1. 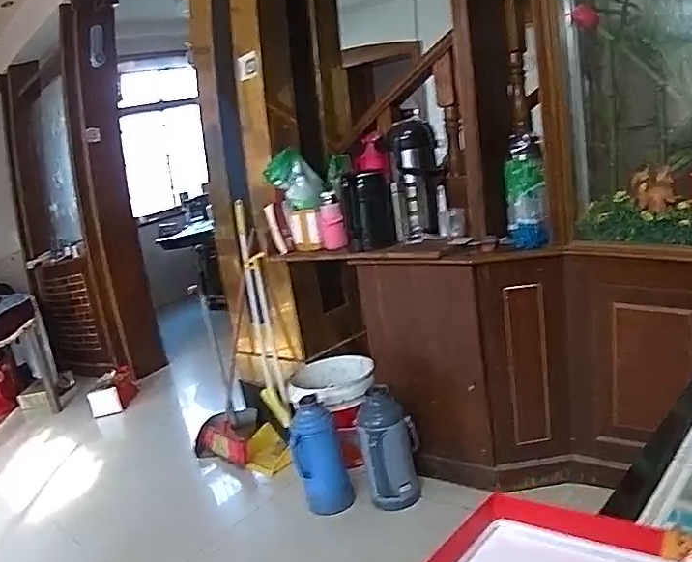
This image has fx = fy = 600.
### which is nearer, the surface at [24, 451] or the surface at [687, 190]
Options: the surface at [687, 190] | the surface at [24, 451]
the surface at [687, 190]

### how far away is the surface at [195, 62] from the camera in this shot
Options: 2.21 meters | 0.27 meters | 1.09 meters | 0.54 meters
2.21 meters

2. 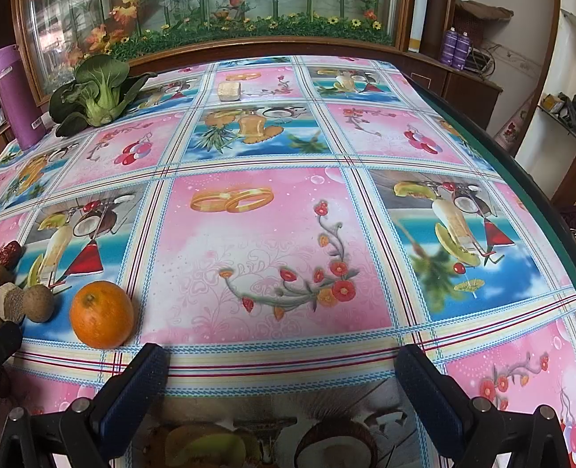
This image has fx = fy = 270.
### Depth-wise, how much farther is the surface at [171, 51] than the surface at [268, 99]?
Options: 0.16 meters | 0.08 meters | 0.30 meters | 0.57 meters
0.57 meters

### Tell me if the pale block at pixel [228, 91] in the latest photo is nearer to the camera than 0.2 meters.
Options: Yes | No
No

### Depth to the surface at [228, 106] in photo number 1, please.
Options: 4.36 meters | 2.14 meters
2.14 meters

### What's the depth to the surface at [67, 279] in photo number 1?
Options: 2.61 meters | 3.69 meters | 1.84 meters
3.69 meters

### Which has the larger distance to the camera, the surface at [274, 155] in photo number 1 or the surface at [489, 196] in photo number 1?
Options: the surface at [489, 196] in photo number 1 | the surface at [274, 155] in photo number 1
the surface at [274, 155] in photo number 1

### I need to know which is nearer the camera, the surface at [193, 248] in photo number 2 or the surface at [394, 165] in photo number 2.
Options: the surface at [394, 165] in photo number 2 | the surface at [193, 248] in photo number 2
the surface at [193, 248] in photo number 2

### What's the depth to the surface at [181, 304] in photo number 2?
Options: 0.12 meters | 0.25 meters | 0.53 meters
0.12 meters

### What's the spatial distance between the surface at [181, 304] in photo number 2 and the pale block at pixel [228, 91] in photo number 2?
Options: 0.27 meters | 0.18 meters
0.27 meters

